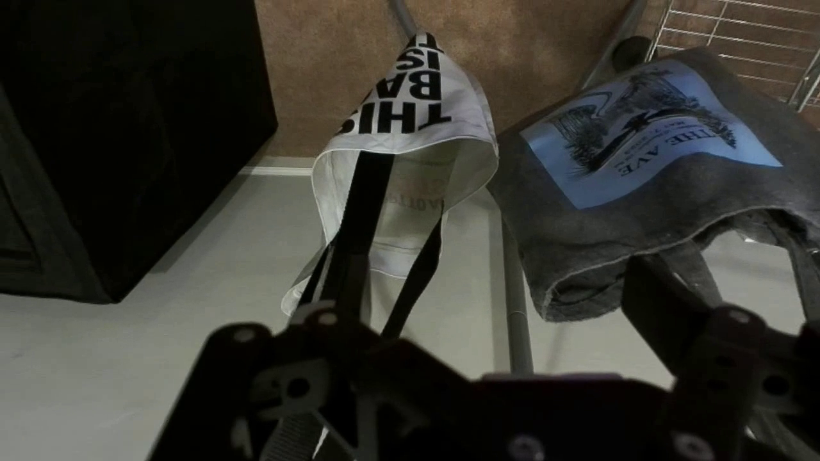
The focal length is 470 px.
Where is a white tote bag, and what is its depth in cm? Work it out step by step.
Location: (419, 120)
Opposite edges: (351, 115), (457, 203)
Apparent size = √((457 − 351)² + (203 − 115)²) = 138 px
Real size ≈ 13.2 cm
Distance = focal length × real size ÷ apparent size = 470 × 13.2 ÷ 138 = 45.0 cm
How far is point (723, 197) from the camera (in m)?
0.342
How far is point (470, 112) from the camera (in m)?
0.447
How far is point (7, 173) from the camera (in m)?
0.667
